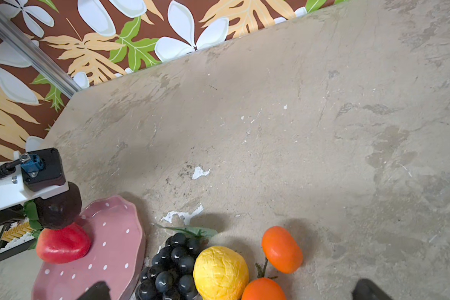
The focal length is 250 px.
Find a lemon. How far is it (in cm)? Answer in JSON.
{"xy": [221, 275], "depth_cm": 24.3}
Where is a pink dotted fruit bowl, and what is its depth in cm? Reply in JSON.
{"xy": [113, 259], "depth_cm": 36.0}
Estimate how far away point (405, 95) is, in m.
0.317
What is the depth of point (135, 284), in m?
0.328
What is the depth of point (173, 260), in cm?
28.5
